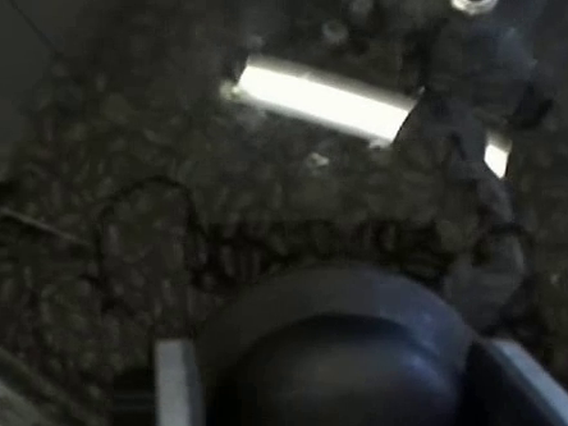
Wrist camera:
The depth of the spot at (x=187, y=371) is 148mm.
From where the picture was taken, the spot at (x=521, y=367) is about 159mm away.
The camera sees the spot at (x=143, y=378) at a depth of 153mm.
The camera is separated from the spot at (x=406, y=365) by 156mm.
